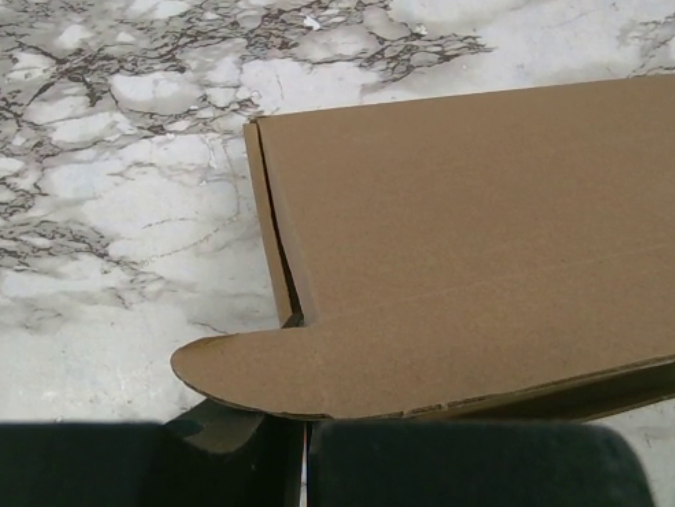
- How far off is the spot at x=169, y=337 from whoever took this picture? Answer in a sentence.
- In camera coordinates, the spot at x=169, y=337 has a depth of 8.3 in.
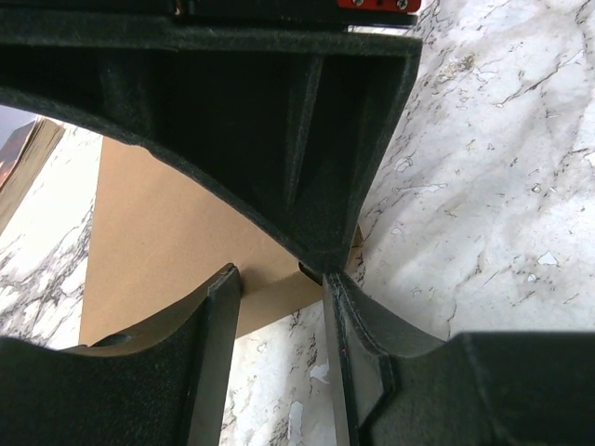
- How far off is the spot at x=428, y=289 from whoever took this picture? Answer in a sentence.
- In camera coordinates, the spot at x=428, y=289 has a depth of 5.5 in.
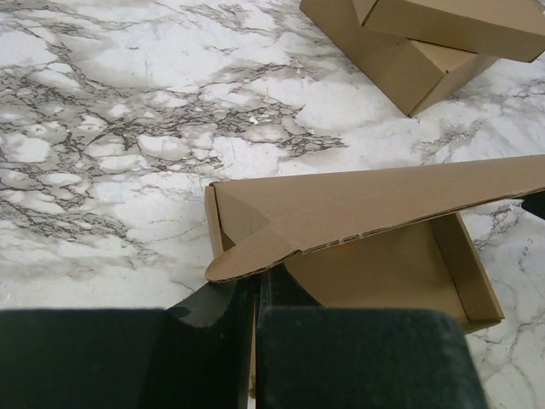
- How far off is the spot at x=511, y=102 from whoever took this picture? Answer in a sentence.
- In camera coordinates, the spot at x=511, y=102 has a depth of 16.7 in.
